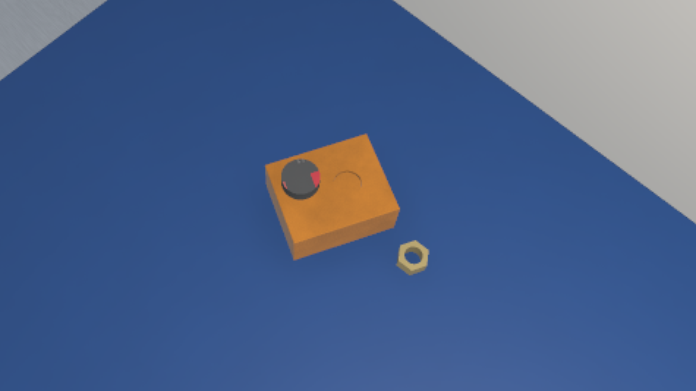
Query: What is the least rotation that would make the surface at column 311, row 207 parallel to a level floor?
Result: Roughly 1 deg
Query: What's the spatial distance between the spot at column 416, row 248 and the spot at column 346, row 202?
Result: Roughly 7.8 cm
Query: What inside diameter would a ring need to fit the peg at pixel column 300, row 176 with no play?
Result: Roughly 3.4 cm
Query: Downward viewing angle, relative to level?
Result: Roughly 65 deg
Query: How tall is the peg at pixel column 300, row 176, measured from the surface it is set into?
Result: Roughly 1.2 cm
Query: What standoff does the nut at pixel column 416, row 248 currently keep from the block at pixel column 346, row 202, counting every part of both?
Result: Roughly 2.2 cm
